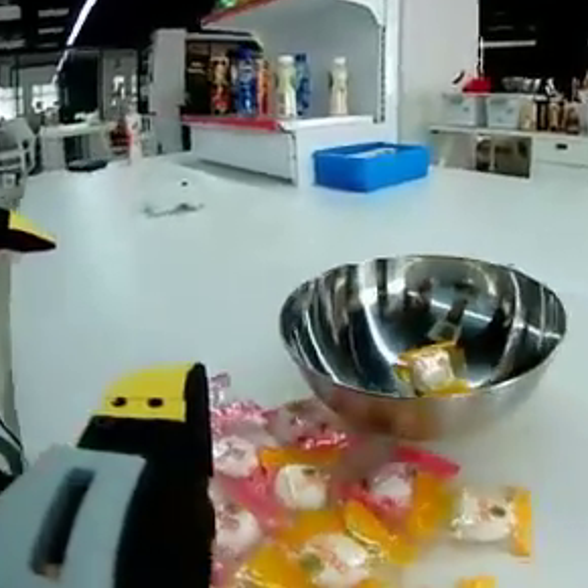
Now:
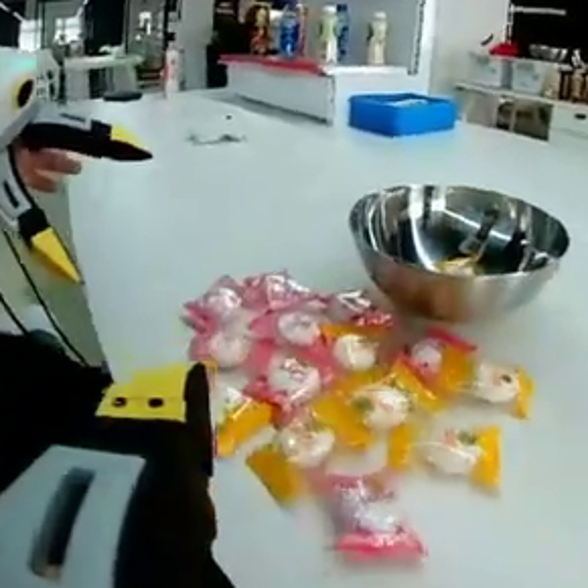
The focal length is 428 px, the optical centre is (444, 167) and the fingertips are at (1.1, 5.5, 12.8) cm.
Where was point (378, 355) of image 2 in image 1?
[329, 491]
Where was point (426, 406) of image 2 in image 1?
[394, 558]
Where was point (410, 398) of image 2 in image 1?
[372, 551]
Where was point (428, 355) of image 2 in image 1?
[394, 488]
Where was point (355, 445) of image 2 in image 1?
out of view
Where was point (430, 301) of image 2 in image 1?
[391, 421]
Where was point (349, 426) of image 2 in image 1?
out of view
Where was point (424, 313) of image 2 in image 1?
[386, 430]
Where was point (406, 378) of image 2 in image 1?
[366, 522]
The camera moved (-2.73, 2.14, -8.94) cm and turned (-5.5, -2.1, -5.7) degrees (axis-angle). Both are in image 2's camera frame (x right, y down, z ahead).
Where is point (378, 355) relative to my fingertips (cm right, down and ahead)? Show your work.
Match in image 1: (329, 491)
Lens distortion: too large to triangulate
Estimated depth ≈ 30.3 cm
Right of the camera ≈ -5.1 cm
Down from the camera ≈ 14.4 cm
Offset = (right, down, depth) - fingertips = (-5.1, 14.4, 30.3) - (1.1, 5.5, 12.8) = (-6.2, 8.9, 17.5) cm
Is that point where the fingertips would close? no
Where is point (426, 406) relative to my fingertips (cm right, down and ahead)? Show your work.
Match in image 1: (394, 558)
Lens distortion: too large to triangulate
Estimated depth ≈ 26.2 cm
Right of the camera ≈ -1.2 cm
Down from the camera ≈ 16.5 cm
Offset = (right, down, depth) - fingertips = (-1.2, 16.5, 26.2) - (1.1, 5.5, 12.8) = (-2.3, 11.0, 13.4) cm
Is that point where the fingertips would close? no
